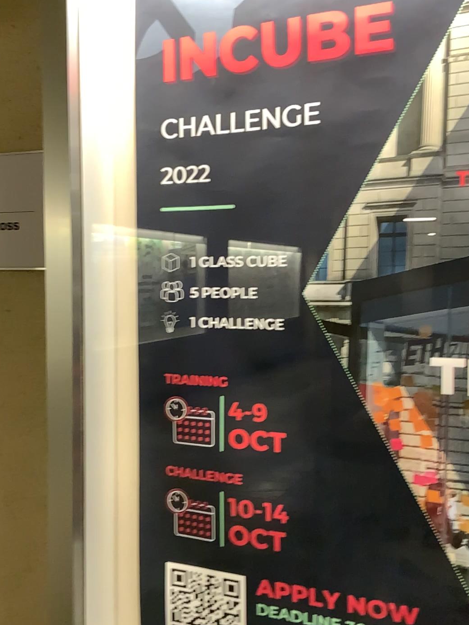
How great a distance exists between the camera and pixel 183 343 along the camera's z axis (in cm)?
115

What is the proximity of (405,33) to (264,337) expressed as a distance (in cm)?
47

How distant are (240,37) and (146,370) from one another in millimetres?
538

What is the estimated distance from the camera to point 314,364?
1.07 meters

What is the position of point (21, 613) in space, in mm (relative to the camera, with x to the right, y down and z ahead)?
(-400, 566, 1349)

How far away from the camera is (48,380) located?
108 centimetres

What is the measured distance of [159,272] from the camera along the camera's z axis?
1.16m

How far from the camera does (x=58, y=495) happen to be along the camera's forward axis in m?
1.11

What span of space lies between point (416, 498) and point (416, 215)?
39 centimetres

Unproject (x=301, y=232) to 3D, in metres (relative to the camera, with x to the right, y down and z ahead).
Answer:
(0.10, -0.12, 1.07)

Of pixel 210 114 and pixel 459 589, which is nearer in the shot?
pixel 459 589

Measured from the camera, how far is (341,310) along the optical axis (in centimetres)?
104

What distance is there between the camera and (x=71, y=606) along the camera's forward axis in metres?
1.13

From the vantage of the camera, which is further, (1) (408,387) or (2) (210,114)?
(2) (210,114)

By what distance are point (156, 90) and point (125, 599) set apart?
85cm

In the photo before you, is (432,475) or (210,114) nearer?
(432,475)

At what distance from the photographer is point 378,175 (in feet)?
3.30

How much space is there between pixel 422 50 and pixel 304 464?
611 millimetres

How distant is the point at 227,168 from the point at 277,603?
26.5 inches

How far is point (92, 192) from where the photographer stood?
116 centimetres

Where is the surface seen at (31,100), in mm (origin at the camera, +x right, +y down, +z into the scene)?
(-359, -374, 1268)
